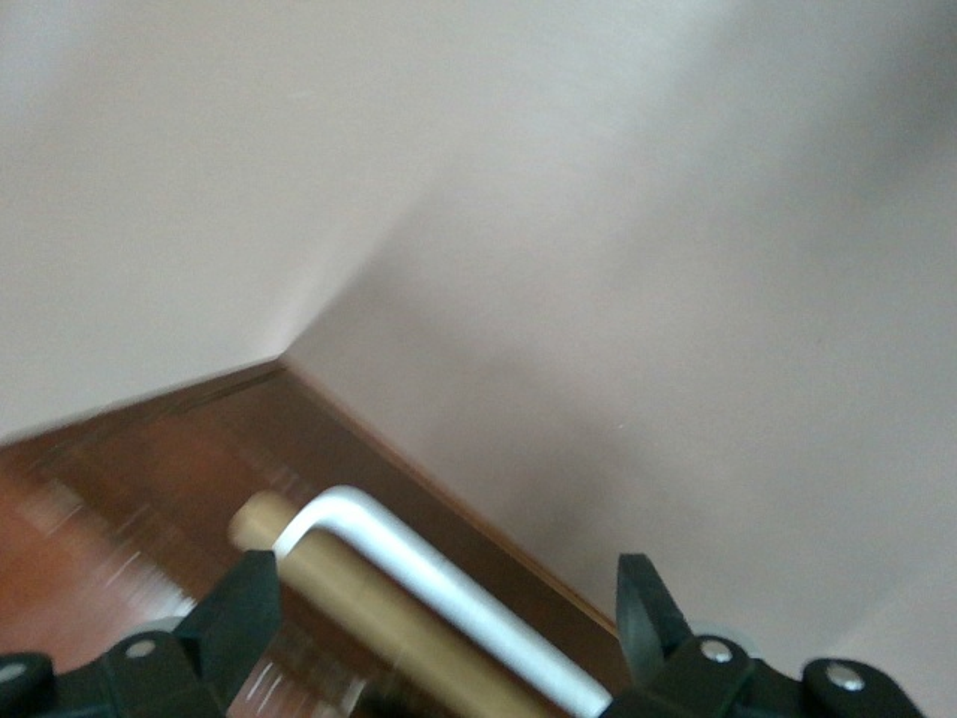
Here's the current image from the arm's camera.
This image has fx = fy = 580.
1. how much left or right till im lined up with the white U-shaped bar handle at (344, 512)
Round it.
0.05m to the left
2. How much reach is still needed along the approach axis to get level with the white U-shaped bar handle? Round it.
about 0.07m
